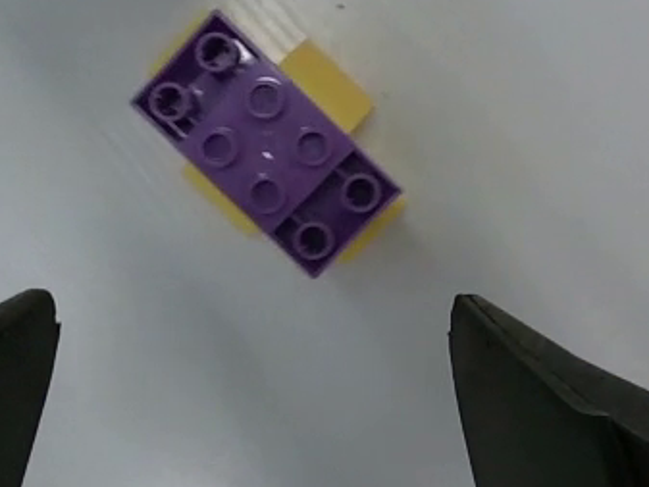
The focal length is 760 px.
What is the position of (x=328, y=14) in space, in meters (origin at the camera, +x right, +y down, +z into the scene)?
(0.001, -0.079, 0.259)

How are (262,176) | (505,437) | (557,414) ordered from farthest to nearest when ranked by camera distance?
(262,176), (505,437), (557,414)

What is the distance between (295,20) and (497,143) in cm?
8.3

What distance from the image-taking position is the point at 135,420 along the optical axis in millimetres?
281

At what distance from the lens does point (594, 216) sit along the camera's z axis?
273 millimetres

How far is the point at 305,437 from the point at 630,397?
0.658 ft

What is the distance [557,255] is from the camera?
27.5 cm

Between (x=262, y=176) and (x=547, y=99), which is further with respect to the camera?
(x=547, y=99)

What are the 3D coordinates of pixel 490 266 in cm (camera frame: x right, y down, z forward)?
(5.9, 0.8, 27.5)

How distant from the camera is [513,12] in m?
0.261

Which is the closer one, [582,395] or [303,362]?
[582,395]

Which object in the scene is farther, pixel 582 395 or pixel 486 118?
pixel 486 118

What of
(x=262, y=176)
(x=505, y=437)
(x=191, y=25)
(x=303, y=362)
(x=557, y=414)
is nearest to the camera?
(x=557, y=414)

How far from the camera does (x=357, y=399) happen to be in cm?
28.2

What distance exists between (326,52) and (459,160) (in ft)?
0.197

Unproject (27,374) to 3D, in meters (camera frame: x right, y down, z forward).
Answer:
(-0.053, 0.024, 0.134)

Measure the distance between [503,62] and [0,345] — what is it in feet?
0.654

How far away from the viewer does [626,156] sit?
0.886ft

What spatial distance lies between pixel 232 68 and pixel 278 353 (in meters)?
0.130

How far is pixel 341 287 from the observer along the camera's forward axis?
0.275 m

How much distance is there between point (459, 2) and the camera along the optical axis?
0.260 m

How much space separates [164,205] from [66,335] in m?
0.062

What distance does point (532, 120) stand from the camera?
0.267 meters
